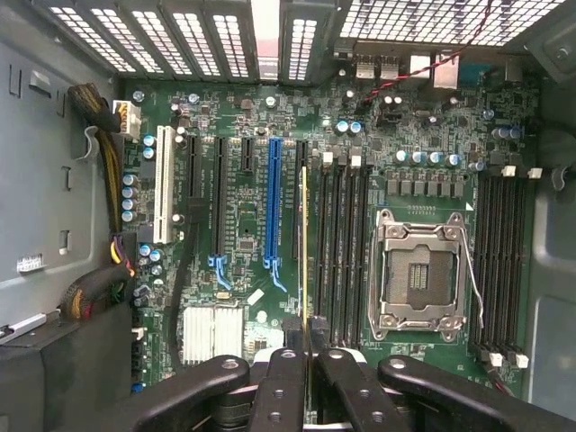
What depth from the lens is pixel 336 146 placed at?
273 mm

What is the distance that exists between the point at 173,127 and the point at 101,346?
16.0cm

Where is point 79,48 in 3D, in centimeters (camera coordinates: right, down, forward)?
(-12.7, -10.6, 21.5)

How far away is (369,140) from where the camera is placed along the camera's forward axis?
0.899ft

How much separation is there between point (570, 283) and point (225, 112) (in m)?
0.278

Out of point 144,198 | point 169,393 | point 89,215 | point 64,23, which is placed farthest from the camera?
point 144,198

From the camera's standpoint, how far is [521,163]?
0.900ft

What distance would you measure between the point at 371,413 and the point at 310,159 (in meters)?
0.216

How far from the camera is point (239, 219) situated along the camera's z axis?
27.4 centimetres

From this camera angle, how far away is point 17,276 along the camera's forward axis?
17.3 cm

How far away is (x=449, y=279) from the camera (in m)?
0.277

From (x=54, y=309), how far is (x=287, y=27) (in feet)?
0.669

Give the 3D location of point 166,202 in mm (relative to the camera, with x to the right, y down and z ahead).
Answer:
(-88, -13, 258)

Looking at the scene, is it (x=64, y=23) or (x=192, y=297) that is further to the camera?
(x=192, y=297)

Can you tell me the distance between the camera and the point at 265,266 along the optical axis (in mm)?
263

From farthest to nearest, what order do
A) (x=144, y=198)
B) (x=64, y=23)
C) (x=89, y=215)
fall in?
(x=144, y=198)
(x=89, y=215)
(x=64, y=23)

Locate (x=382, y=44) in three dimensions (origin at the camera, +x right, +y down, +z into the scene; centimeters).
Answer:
(6.4, -11.9, 23.8)

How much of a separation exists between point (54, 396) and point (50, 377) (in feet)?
0.036

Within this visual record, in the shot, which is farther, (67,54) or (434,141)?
(434,141)

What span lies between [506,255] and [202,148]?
0.250 metres

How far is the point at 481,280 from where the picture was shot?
0.910 feet

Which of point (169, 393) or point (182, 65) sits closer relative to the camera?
point (169, 393)

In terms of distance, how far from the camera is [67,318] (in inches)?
7.95
